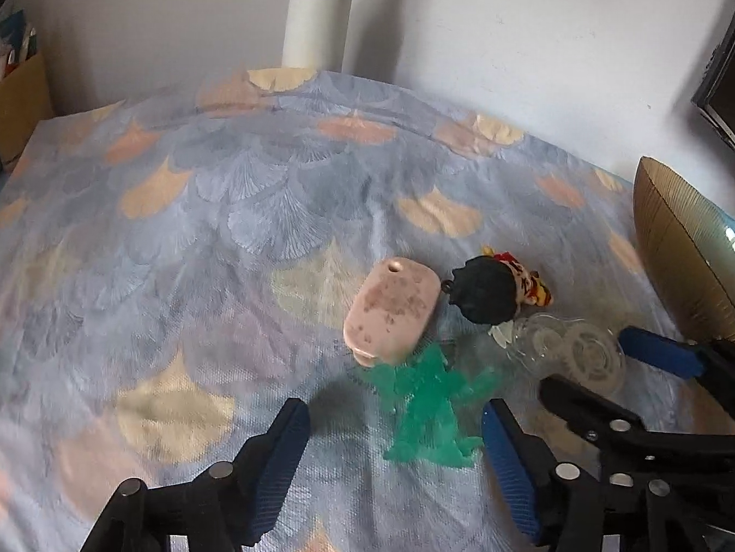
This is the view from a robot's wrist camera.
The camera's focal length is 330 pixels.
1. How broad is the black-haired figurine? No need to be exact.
about 0.03 metres
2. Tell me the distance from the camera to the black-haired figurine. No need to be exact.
about 0.14 metres
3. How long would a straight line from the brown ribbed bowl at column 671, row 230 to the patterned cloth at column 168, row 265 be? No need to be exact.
about 0.29 metres
